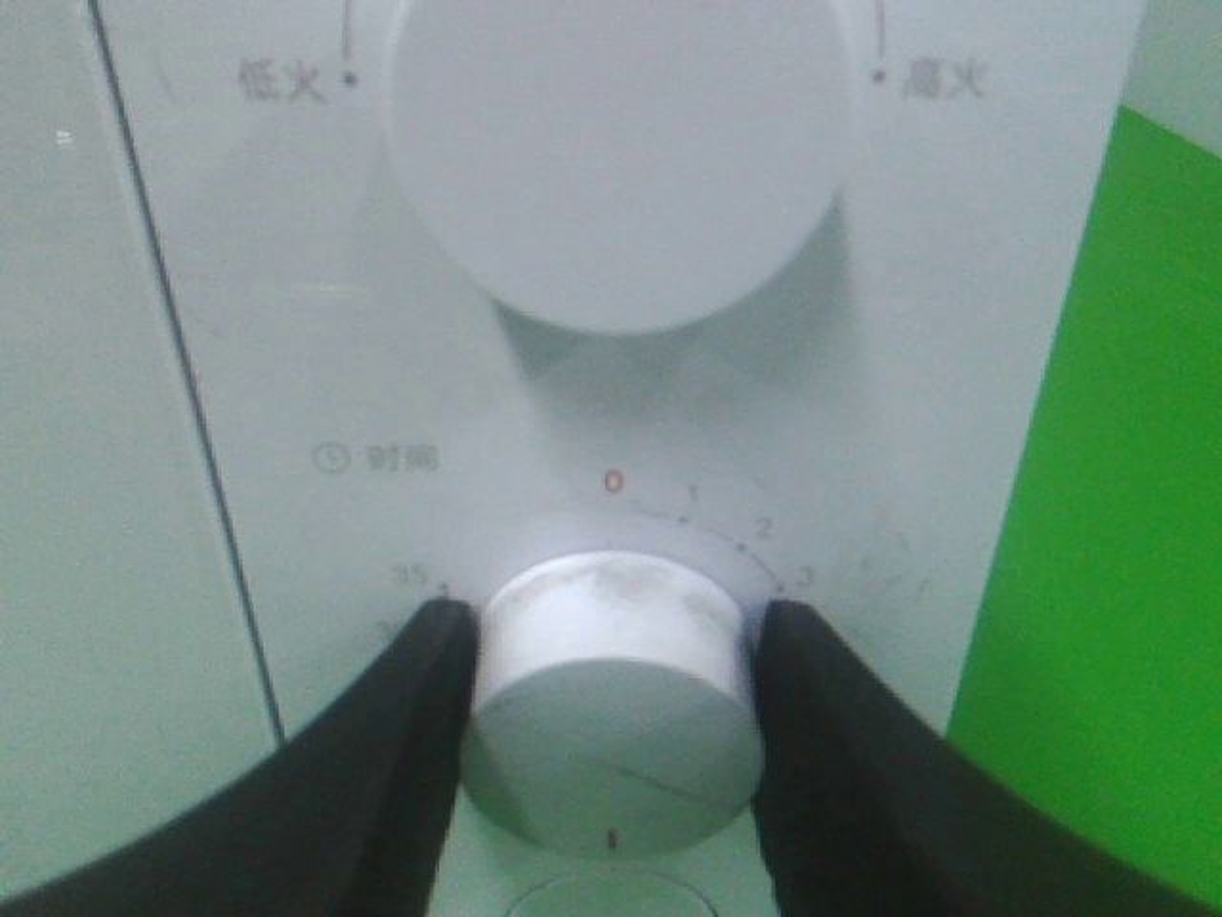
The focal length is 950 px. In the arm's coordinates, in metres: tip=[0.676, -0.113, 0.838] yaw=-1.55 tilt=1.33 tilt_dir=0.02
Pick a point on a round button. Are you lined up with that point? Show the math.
Round button: pixel (621, 163)
Where the gripper would land if lowered straight down: (613, 671)
Gap right in the image ≈ 0.000 m
Gap up in the image ≈ -0.006 m, ignoring height (the point only appears above the landing spot because of the viewpoint)
Image right, in the arm's axes = (cos(yaw), sin(yaw)) = (cos(-1.55), sin(-1.55)) = (0.021, -1.000)
Image up, in the arm's axes = (-sin(yaw), cos(yaw)) = (1.000, 0.021)
Move = gap right × image right + gap up × image up = 0.000 × (0.021, -1.000) + (-0.006) × (1.000, 0.021) = (-0.006, 0.000) m
Target = tip + move = (0.676, -0.113) + (-0.006, 0.000) = (0.670, -0.113) m
Length of the move = √((-0.006)² + 0.000²) = 0.006 m
Lined up (within 0.02 m)? 0.006 < 0.02, so yes
